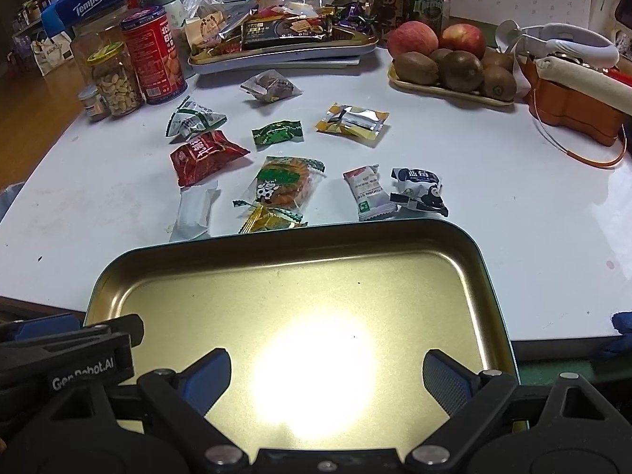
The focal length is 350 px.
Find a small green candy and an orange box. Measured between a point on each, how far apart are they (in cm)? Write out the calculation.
Small green candy: pixel (277, 133), depth ≈ 38.6 cm
Orange box: pixel (576, 108), depth ≈ 37.5 cm
Gap across the image ≈ 41.8 cm
Depth gap = 38.6 - 37.5 = 1.1 cm
Straight-line distance = sqrt(gap across the image^2 + depth gap^2) = sqrt(41.8^2 + 1.1^2) = 41.8 cm
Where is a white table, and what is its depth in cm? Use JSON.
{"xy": [532, 203], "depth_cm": 32.5}
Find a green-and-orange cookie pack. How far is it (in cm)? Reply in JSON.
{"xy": [284, 181], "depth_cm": 32.0}
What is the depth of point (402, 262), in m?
0.28
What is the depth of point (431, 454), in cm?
5.5
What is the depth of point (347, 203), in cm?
33.3
